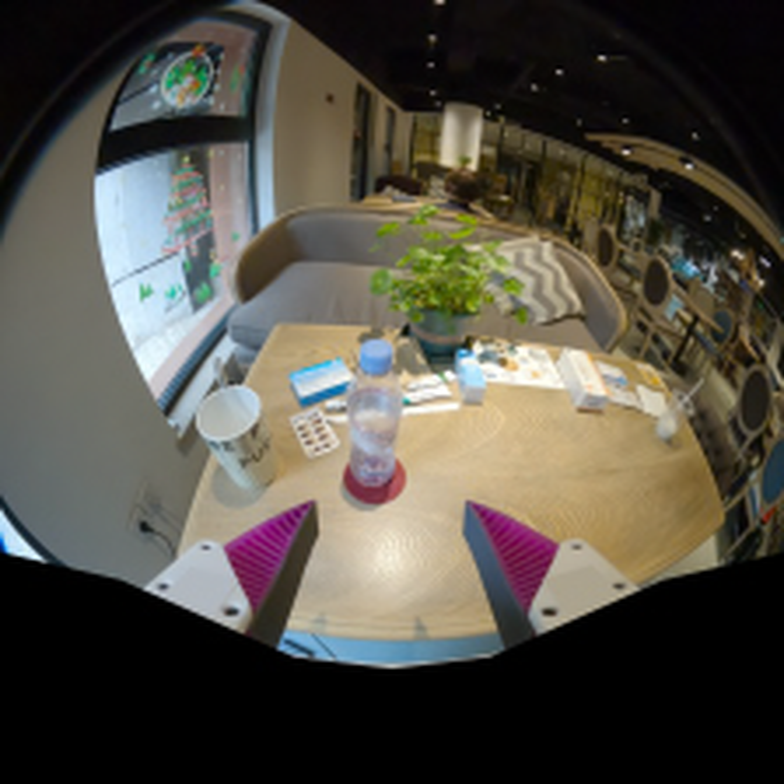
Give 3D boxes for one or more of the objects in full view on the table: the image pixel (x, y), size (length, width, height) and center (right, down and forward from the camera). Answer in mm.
- white paper cup: [232, 425]; [100, 91, 128]; [-204, 70, 377] mm
- blue medicine box: [330, 379]; [103, 70, 27]; [-129, -15, 546] mm

